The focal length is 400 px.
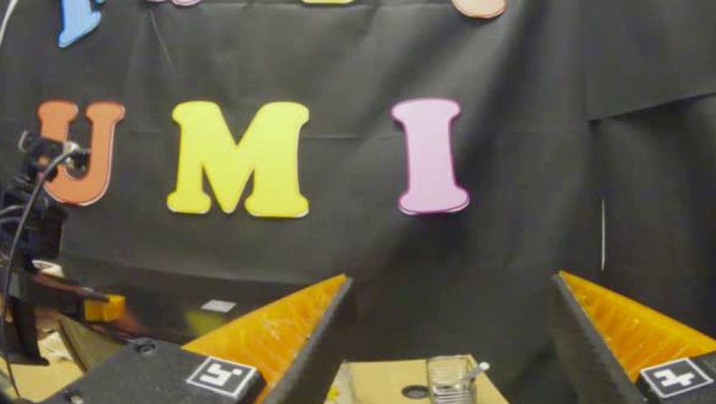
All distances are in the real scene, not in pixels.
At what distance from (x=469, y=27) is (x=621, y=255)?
31.17 inches

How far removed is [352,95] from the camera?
894mm

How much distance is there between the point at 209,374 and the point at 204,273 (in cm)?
89.3

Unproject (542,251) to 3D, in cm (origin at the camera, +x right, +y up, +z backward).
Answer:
(45.6, -16.0, -89.5)

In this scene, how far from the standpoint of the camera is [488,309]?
2.980 ft

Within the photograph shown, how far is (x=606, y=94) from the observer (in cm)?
79.8

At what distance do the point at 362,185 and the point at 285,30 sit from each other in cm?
48.6

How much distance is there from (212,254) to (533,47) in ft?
3.393

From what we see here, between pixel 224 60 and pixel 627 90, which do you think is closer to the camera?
pixel 627 90

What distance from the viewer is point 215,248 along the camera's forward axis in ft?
2.948

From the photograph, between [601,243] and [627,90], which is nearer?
[627,90]

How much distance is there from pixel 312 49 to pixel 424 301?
0.749 metres

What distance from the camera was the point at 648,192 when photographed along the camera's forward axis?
0.698 metres

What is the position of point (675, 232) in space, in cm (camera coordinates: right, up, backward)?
(66.0, -11.3, -62.1)

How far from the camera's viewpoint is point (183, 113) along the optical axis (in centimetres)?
89.0

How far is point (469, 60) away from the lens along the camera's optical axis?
2.894 ft

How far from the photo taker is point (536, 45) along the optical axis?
2.881 feet

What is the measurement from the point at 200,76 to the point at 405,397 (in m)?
0.927

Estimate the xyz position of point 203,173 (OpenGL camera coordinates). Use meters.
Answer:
(-0.382, 0.061, -0.898)

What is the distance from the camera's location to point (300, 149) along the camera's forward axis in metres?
0.901
